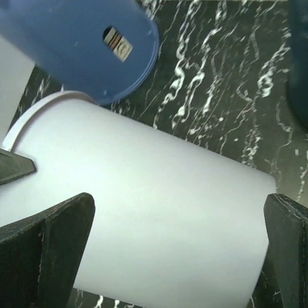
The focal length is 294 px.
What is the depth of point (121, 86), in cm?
58.4
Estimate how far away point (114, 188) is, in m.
0.278
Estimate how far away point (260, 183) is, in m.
0.327
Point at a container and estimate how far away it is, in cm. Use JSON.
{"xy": [138, 203], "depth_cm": 27.8}
